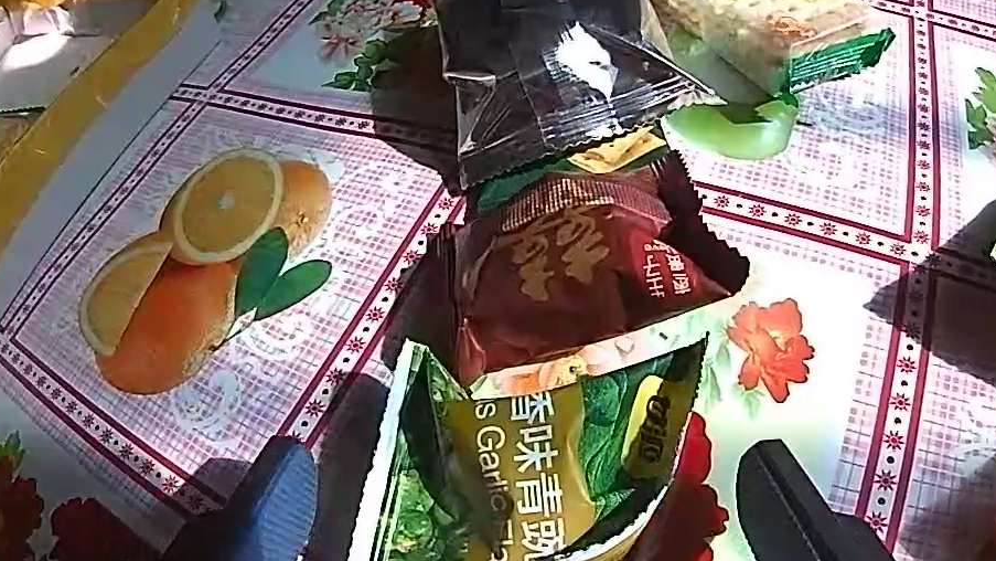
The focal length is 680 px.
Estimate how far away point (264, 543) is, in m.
0.09
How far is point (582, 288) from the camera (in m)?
0.13
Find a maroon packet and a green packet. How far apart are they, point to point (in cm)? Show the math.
Maroon packet: pixel (580, 262), depth ≈ 12.9 cm
Green packet: pixel (520, 491), depth ≈ 10.7 cm
Gap across the image ≈ 3.9 cm
Depth gap = 12.9 - 10.7 = 2.2 cm
Distance = sqrt(gap across the image^2 + depth gap^2) = sqrt(3.9^2 + 2.2^2) = 4.5 cm
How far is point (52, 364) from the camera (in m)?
0.17
